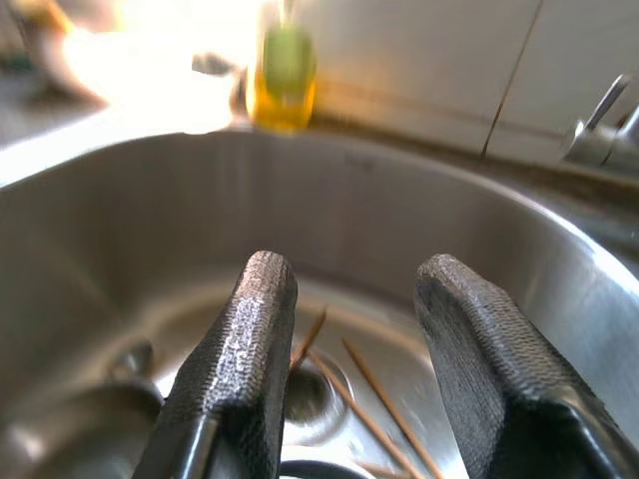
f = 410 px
From where this photo was taken, how far away is the point at <509, 193>, in millimeters? Number only.
Answer: 358
Tell me how far into the scene the point at <406, 40> sits, measured from the camera. [millimeters] Number only.
Answer: 386
Estimate the distance from the camera to the point at <450, 332>. [millimeters] Number only.
Answer: 81
Please compare the point at <450, 342> and the point at <542, 159> and say which is nearer to the camera.
Answer: point at <450, 342>
